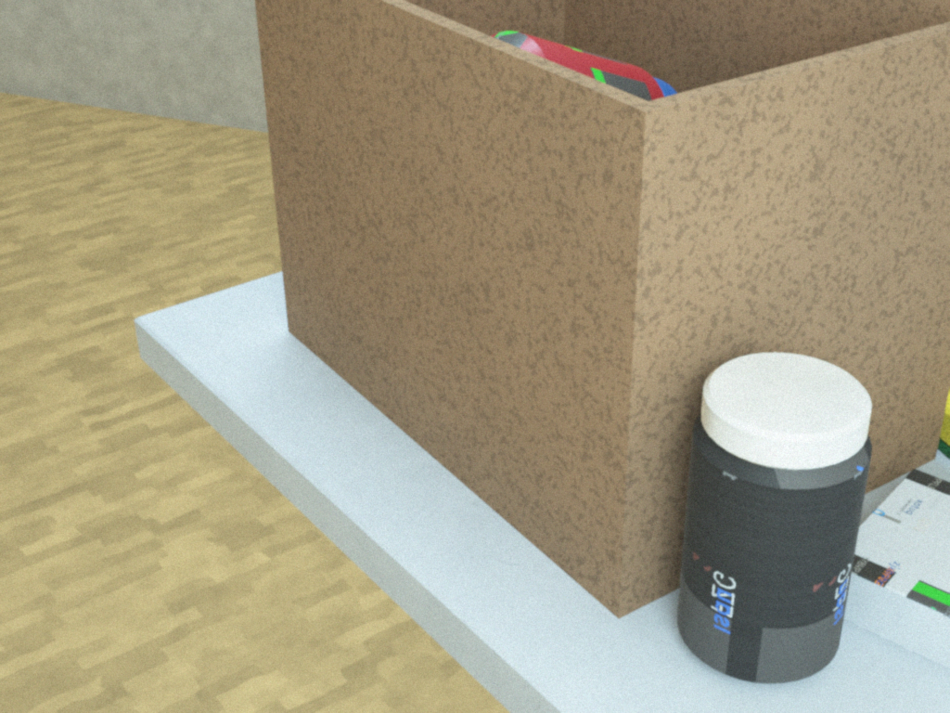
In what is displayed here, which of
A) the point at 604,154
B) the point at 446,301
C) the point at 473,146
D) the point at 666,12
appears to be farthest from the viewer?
the point at 666,12

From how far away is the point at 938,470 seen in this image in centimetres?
62.7

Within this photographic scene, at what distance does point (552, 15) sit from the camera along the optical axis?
75.9 centimetres

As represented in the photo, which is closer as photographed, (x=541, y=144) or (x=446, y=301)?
(x=541, y=144)

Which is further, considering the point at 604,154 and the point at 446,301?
the point at 446,301

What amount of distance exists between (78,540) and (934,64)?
1799 mm

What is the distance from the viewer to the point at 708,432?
470mm

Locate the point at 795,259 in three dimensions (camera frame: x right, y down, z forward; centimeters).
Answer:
(12.5, -3.8, 50.7)

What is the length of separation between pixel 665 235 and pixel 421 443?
0.752ft

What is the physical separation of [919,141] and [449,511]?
0.858ft

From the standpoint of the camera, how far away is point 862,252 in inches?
20.87

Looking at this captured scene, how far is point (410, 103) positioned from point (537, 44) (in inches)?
2.65

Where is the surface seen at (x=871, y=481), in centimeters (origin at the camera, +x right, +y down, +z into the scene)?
(18.6, 5.9, 61.0)

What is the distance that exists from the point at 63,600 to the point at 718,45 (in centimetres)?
156.3

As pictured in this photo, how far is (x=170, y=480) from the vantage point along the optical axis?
2.198 metres

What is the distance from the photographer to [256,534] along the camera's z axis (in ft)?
6.786

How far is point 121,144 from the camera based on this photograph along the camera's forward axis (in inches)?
139.94

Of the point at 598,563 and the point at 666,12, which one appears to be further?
the point at 666,12

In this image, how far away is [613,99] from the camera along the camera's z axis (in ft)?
1.446

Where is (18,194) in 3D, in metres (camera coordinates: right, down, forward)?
(-1.148, -0.407, 3.266)

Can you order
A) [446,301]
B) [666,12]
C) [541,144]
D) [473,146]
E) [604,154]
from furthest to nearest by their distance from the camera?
1. [666,12]
2. [446,301]
3. [473,146]
4. [541,144]
5. [604,154]

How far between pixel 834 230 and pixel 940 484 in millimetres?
138

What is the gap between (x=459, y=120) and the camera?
0.528 meters
